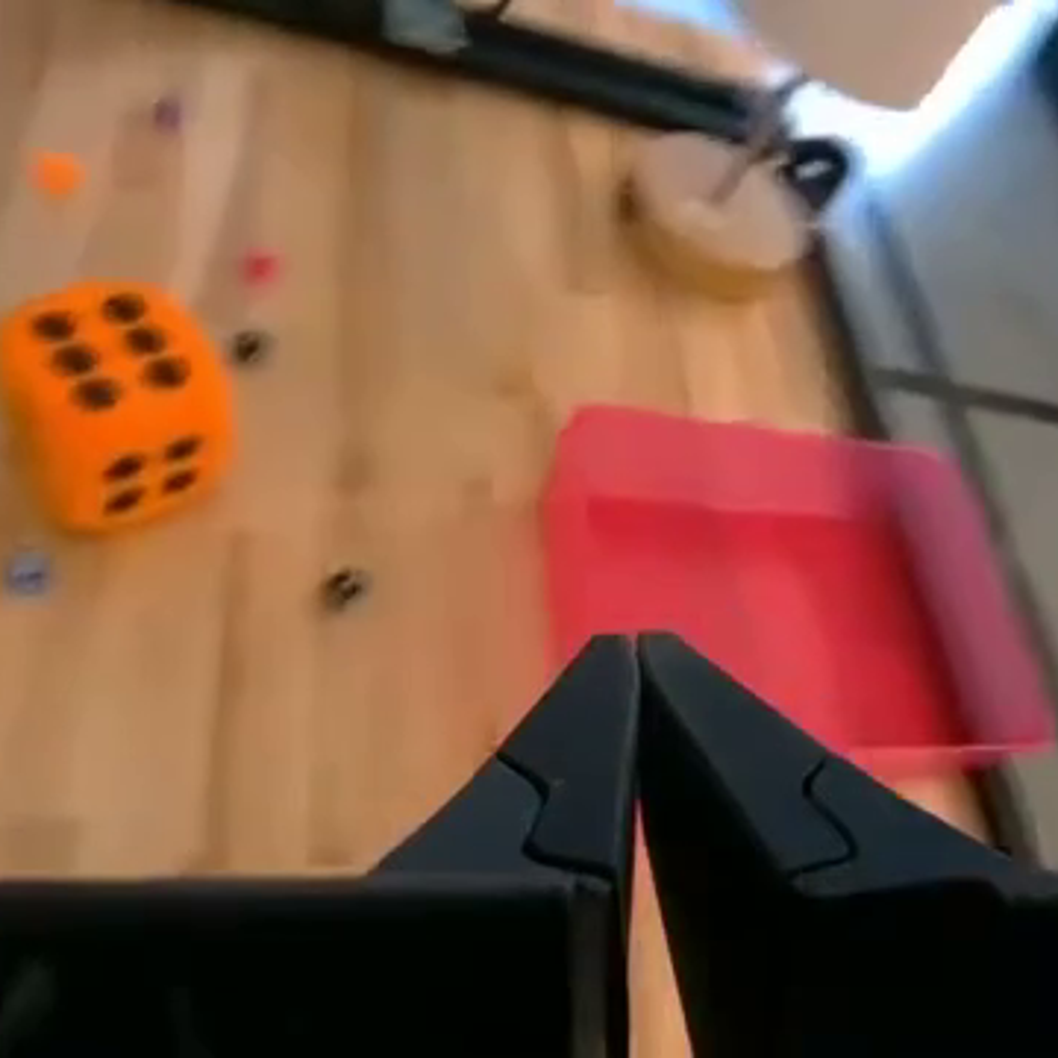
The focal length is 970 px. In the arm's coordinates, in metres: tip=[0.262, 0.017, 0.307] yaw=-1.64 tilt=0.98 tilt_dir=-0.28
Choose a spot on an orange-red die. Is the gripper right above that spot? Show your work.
Orange-red die: at (101, 354)
Where the gripper would land: (344, 1023)
Gap right in the image ≈ -0.137 m
Gap up in the image ≈ 0.232 m
Image right, in the arm's axes = (cos(yaw), sin(yaw)) = (cos(-1.64), sin(-1.64)) = (-0.069, -0.998)
Image up, in the arm's axes = (-sin(yaw), cos(yaw)) = (0.998, -0.069)
Move = gap right × image right + gap up × image up = -0.137 × (-0.069, -0.998) + 0.232 × (0.998, -0.069) = (0.241, 0.121) m
Target = tip + move = (0.262, 0.017) + (0.241, 0.121) = (0.503, 0.138) m
Length of the move = √(0.241² + 0.121²) = 0.270 m
Lined up (within 0.02 m)? 0.270 ≥ 0.02, so no
